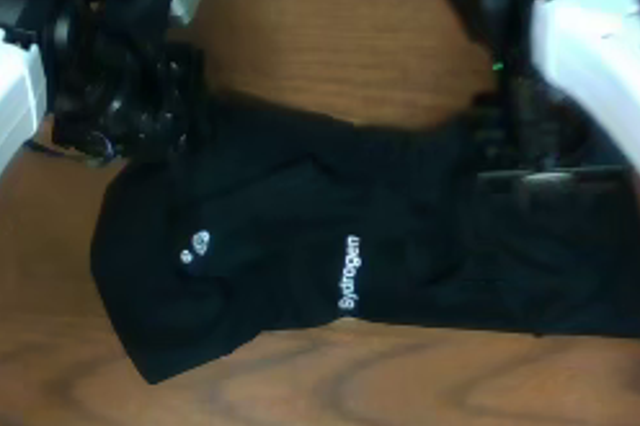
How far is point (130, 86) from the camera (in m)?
0.692
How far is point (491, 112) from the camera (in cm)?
79.3
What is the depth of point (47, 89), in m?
0.580
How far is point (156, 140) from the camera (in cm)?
71.5
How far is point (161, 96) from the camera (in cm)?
71.9
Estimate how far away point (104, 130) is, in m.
0.709
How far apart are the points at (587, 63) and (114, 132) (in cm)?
28.3
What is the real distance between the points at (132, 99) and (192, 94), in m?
0.036
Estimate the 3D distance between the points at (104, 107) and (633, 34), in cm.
29.6
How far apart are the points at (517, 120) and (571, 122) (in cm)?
3.3
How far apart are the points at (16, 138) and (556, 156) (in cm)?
36.0
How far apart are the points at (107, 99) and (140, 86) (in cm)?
2.8
